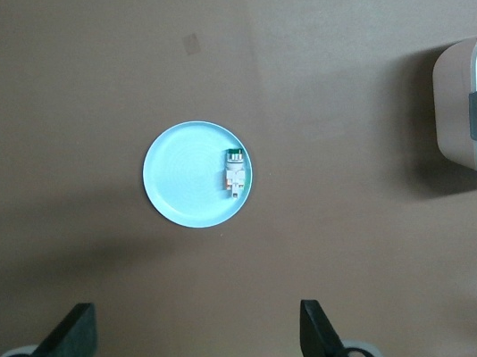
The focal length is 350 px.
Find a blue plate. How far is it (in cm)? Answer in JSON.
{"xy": [184, 165], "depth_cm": 59.9}
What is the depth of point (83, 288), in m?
0.65
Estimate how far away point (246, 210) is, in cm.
61.9
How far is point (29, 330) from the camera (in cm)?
66.5
